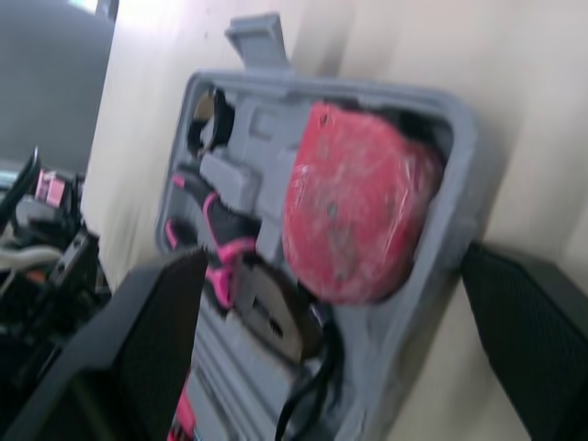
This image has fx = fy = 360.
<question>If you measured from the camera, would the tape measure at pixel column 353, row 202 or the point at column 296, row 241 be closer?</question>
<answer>the tape measure at pixel column 353, row 202</answer>
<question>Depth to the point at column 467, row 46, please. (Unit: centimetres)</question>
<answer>10.4 cm</answer>
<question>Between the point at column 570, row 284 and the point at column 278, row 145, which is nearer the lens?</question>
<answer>the point at column 570, row 284</answer>
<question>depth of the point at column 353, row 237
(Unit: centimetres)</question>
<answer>9.6 cm</answer>
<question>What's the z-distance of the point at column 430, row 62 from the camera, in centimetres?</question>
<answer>11.5 cm</answer>
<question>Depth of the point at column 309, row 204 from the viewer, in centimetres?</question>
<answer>11.3 cm</answer>
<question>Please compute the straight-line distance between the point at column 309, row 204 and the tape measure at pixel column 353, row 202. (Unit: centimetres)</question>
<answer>2.0 cm</answer>
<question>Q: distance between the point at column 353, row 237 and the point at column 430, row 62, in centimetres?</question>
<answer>6.5 cm</answer>
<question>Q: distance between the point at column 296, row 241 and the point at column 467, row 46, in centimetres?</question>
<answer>7.8 cm</answer>
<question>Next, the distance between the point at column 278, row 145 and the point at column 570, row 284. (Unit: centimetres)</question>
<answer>11.1 cm</answer>
